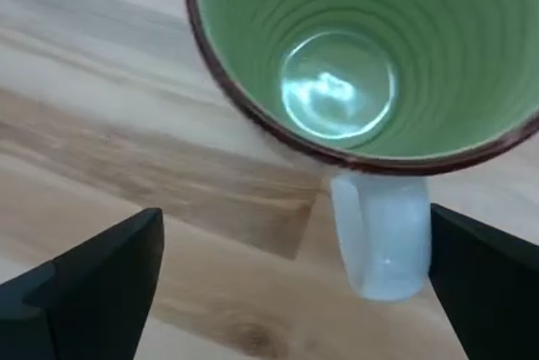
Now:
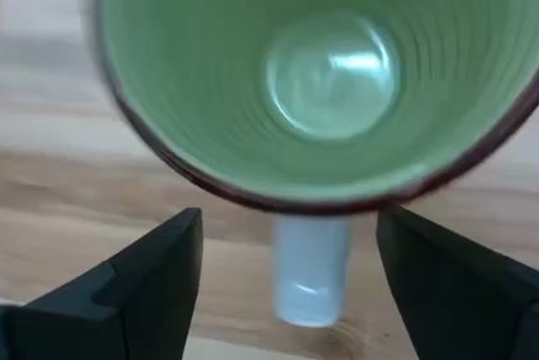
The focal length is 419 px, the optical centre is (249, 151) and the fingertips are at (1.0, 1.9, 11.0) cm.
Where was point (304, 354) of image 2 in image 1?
[231, 345]
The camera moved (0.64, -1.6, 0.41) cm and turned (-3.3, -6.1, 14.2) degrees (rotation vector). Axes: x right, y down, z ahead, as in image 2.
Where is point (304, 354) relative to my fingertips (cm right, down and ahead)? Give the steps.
Same point in image 1: (231, 345)
Lens distortion: small
Without the rotation = (231, 345) rotated by (3.3, 6.1, -14.2) degrees = (320, 311)
Parallax in y = 311 − 354 = -43 px
Pixels from centre = 311 − 151 = 160 px
Depth = (focal length × move down − pixels from centre × move ahead) ÷ parallax = (419 × (-1.6) − 160 × 0.41) ÷ (-43) = (-670.4 − 65.6) ÷ (-43) = -736 ÷ (-43) = 17.1 cm
Right of the camera = (x − centre x) × depth ÷ focal length = (304 − 249) × 17.1 ÷ 419 = 2.2 cm
Down from the camera = (y − centre y) × depth ÷ focal length = (354 − 151) × 17.1 ÷ 419 = 8.3 cm
Offset = (right, down, depth) − fingertips = (2.2, 8.3, 17.1) − (1.0, 1.9, 11.0) = (1.2, 6.4, 6.1) cm
Between the fingers? no
